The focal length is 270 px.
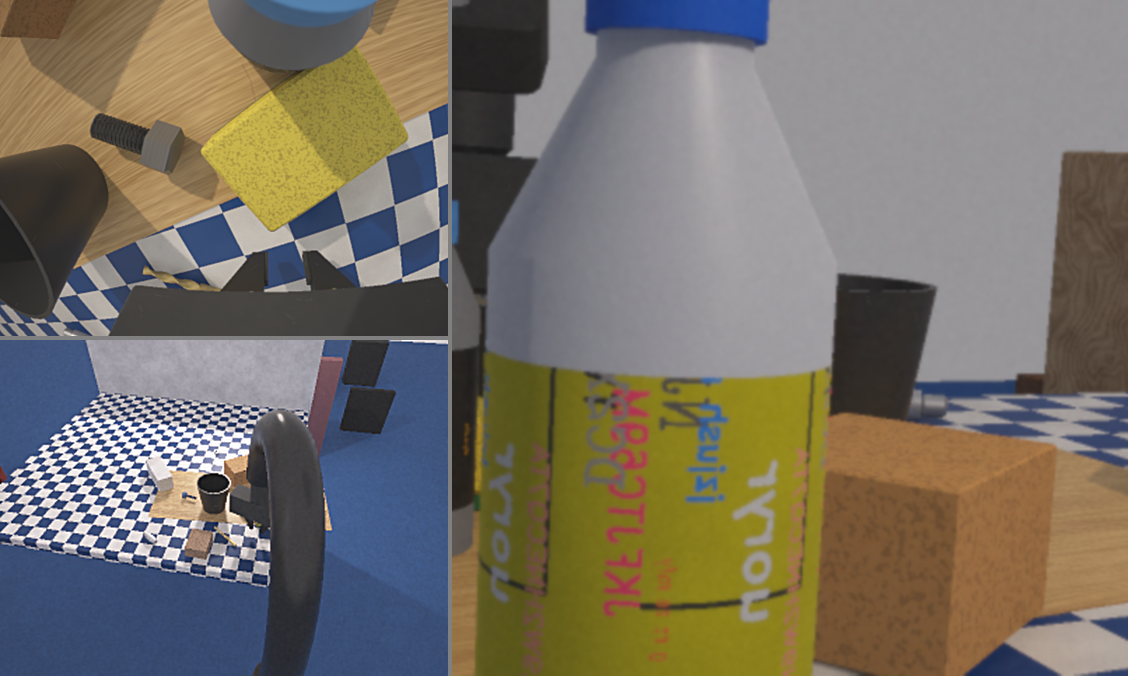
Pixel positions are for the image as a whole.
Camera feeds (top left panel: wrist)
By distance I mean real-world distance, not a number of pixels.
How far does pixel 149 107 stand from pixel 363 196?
142 mm

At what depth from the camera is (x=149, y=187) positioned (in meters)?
0.173

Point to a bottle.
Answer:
(299, 1)

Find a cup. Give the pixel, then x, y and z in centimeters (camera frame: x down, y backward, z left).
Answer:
[42,212], at (1.8, -10.6, 8.4)

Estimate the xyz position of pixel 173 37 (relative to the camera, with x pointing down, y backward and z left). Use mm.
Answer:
(-73, -141, 30)

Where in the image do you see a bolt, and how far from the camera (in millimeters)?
(131,139), 144 millimeters

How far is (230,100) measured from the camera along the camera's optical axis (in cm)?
14.8

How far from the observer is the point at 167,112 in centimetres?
15.5

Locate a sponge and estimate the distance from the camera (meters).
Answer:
[306, 139], 0.115 meters

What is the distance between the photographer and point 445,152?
137 millimetres

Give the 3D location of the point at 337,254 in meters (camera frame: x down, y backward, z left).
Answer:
(0.061, -0.173, -0.078)

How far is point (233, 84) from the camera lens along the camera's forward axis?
0.145m

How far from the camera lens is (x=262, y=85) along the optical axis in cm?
14.3

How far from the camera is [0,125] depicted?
0.578 feet

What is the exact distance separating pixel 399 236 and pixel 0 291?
10.68 inches

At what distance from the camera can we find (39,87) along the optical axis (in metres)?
0.161
